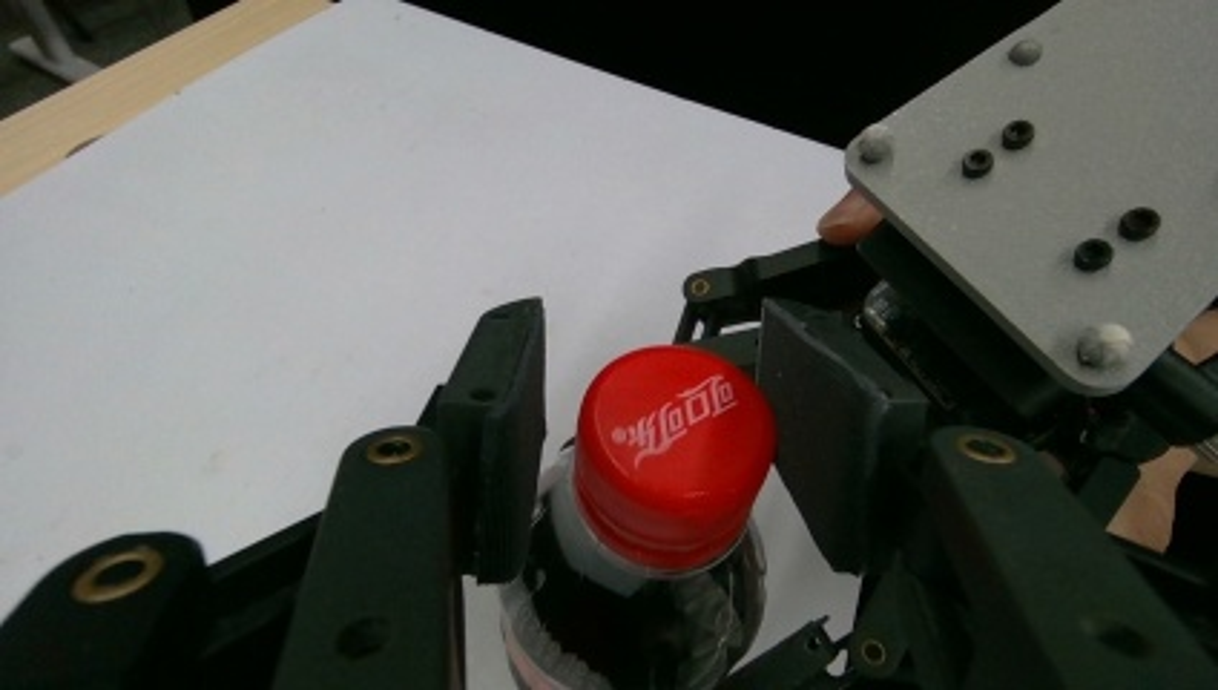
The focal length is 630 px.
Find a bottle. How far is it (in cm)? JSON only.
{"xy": [633, 602], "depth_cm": 11.9}
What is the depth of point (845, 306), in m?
0.165
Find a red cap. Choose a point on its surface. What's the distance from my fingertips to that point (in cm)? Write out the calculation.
Where the fingertips would meet: at (664, 356), depth ≈ 11.2 cm
Red cap: at (673, 438), depth ≈ 10.3 cm
Ahead = object depth - fingertip depth = 10.3 - 11.2 = -0.9 cm
Right of the fingertips ≈ 0.1 cm
Down from the fingertips ≈ 1.3 cm
Straight-line distance = sqrt(ahead^2 + right^2 + down^2) = sqrt((-0.9)^2 + 0.1^2 + 1.3^2) = 1.6 cm
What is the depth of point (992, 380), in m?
0.107
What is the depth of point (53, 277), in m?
0.318
